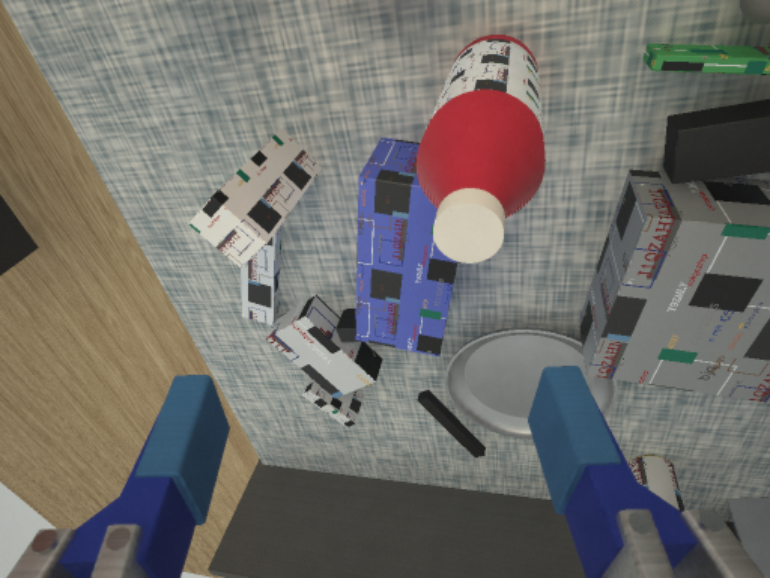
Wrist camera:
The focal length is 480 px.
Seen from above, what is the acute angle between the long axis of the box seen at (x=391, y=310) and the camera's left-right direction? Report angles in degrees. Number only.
87
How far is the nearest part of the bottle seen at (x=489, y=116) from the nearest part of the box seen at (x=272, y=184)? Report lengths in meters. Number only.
0.13
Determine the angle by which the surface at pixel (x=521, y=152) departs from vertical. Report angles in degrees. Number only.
25
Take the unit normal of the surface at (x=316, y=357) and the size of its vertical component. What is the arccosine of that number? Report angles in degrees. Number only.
0
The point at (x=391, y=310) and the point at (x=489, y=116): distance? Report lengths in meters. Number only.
0.23
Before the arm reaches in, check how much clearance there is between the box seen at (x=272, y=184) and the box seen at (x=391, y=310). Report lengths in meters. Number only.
0.05
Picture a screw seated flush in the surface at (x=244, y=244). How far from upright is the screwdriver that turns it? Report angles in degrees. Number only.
0
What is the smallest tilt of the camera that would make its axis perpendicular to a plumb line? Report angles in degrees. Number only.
49
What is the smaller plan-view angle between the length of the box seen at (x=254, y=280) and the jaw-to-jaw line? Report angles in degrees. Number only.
79
